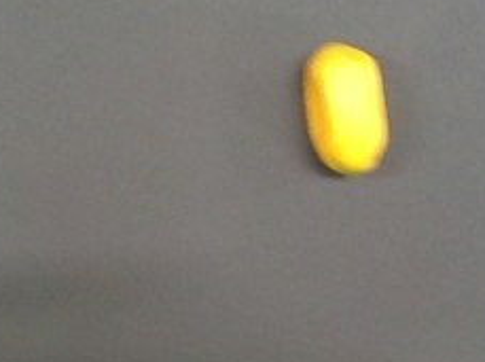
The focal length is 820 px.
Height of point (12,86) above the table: 0 mm
